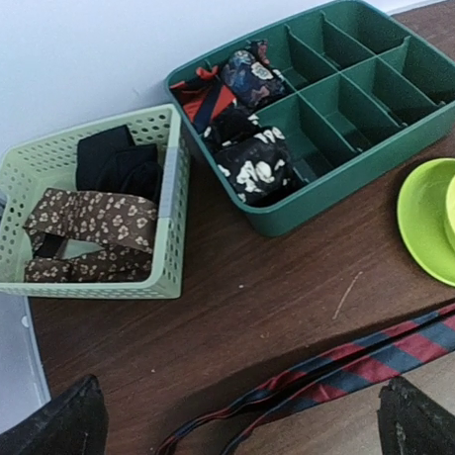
Which side of the frame should the arm head for if it wants to avoid the dark green divided tray near x=405, y=98: right or left?
Left.
Would the left arm have the shorter reach to the lime-green plate near x=422, y=193, if arms stood at the photo's left and right edges?
No.
